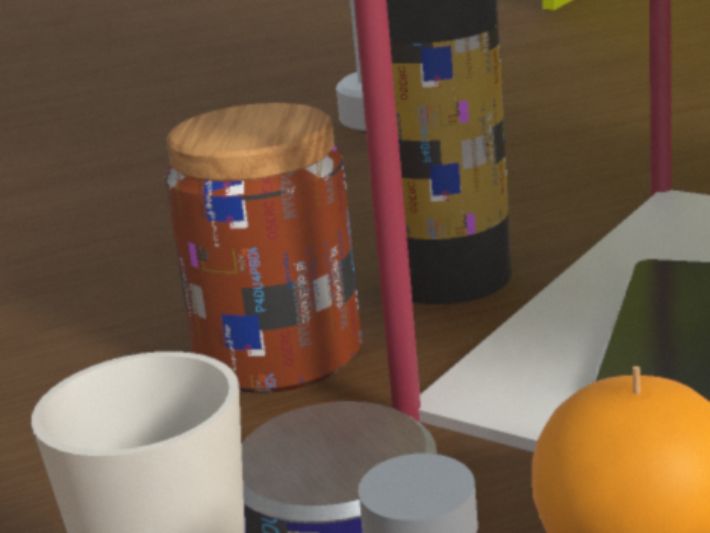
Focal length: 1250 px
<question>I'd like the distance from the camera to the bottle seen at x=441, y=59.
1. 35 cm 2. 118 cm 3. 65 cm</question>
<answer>3. 65 cm</answer>
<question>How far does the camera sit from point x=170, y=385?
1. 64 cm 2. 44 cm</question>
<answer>2. 44 cm</answer>
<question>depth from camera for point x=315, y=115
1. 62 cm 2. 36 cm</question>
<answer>1. 62 cm</answer>
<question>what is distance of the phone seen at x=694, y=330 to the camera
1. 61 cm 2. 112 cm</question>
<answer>1. 61 cm</answer>
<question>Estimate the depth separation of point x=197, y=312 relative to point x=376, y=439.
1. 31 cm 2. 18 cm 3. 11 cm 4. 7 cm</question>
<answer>3. 11 cm</answer>
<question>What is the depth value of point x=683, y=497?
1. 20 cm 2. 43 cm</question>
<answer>2. 43 cm</answer>
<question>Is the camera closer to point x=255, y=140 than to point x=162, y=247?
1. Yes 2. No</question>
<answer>1. Yes</answer>
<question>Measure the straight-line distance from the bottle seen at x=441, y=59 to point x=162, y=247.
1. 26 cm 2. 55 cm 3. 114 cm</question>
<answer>1. 26 cm</answer>
